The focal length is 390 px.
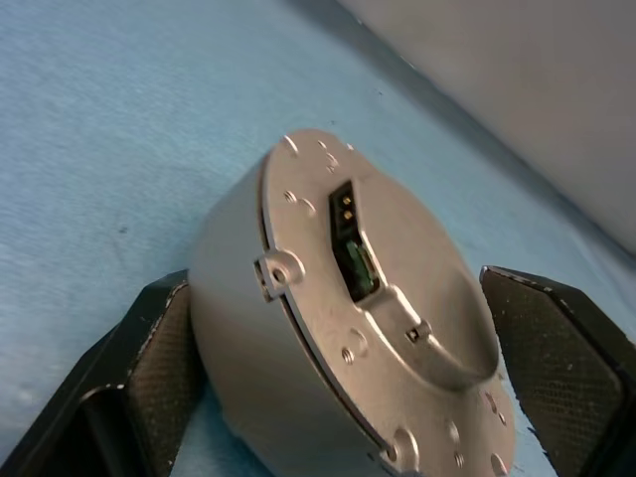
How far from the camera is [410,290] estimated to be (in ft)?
0.262

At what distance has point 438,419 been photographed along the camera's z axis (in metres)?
0.075

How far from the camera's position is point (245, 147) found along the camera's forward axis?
15.2 centimetres

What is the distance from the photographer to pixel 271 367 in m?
0.070

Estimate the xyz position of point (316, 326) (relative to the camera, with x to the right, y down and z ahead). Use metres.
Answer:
(0.000, 0.014, 0.067)

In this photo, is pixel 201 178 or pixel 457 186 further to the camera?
pixel 457 186

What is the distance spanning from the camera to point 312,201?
8.8 centimetres

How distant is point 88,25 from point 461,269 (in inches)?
5.89

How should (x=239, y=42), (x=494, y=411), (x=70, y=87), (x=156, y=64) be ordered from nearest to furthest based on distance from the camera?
(x=494, y=411), (x=70, y=87), (x=156, y=64), (x=239, y=42)

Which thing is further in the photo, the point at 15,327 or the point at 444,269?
the point at 444,269

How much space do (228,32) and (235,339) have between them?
0.184 metres

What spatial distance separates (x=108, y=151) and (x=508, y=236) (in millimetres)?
270

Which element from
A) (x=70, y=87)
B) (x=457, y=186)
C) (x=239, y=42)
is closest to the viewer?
(x=70, y=87)

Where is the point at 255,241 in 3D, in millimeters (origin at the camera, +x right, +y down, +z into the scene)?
(-11, 0, 73)

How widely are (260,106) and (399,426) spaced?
0.490 feet

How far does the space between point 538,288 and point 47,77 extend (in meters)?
0.140

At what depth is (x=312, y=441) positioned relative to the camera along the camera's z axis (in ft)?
0.231

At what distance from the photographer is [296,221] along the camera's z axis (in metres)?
0.080

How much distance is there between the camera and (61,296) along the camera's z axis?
81 mm

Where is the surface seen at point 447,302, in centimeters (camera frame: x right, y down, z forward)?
(3.0, 1.3, 8.8)

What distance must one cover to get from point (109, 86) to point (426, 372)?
0.413ft

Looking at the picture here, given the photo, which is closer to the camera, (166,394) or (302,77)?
(166,394)

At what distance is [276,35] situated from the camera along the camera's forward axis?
0.791ft
